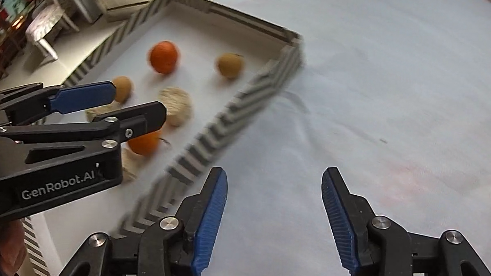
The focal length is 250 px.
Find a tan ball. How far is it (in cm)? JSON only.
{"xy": [230, 65], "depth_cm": 21.9}
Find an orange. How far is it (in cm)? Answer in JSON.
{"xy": [164, 55], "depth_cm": 23.4}
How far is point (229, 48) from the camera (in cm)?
25.6
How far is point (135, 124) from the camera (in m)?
0.12
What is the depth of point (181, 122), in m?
0.21
